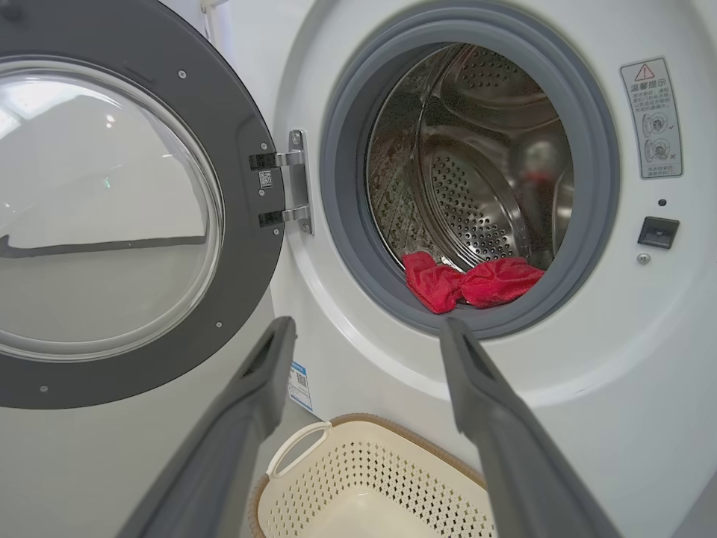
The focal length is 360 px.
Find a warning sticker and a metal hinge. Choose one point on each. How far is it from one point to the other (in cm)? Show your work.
Warning sticker: at (650, 120), depth ≈ 23.7 cm
Metal hinge: at (296, 183), depth ≈ 49.0 cm
Offset across the image ≈ 27.7 cm
Depth offset = 49.0 − 23.7 = 25.3 cm
Distance = √(offset across the image² + depth offset²) = √(27.7² + 25.3²) = 37.5 cm
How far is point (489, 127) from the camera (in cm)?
62.3
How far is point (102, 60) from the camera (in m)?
0.327
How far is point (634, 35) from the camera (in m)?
0.227
